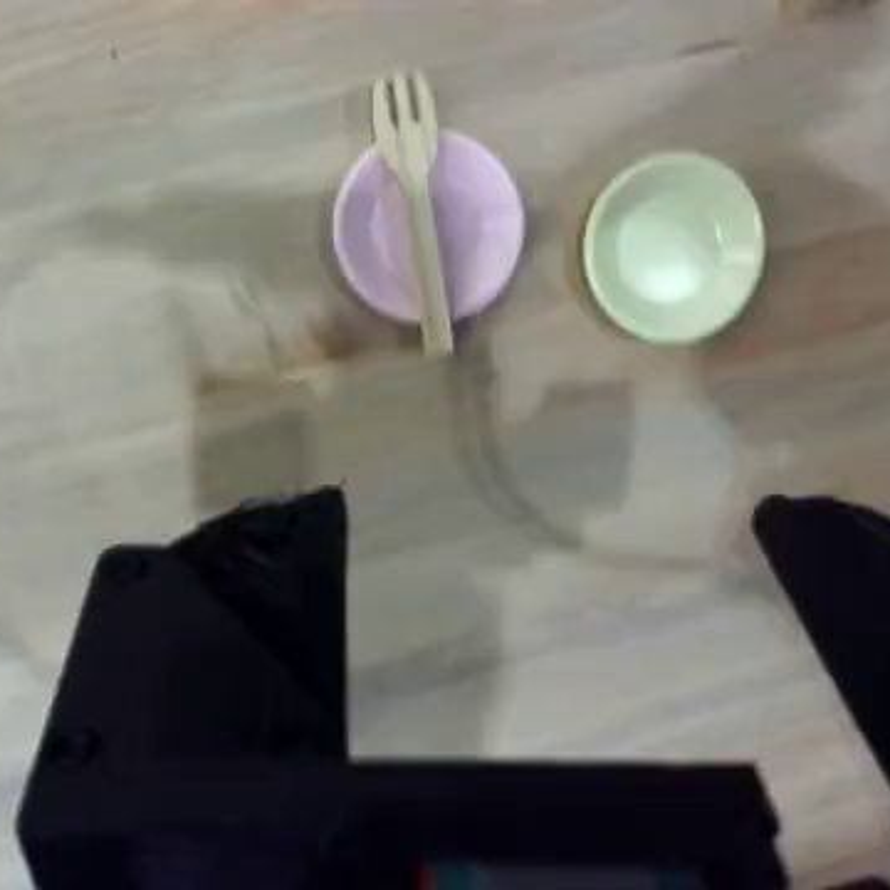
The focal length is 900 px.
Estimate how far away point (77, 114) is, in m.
0.360
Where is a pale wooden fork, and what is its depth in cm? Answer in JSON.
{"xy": [399, 102], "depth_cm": 35.8}
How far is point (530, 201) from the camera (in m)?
0.383
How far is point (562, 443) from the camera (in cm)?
40.1
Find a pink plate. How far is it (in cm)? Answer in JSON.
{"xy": [475, 199], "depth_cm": 37.4}
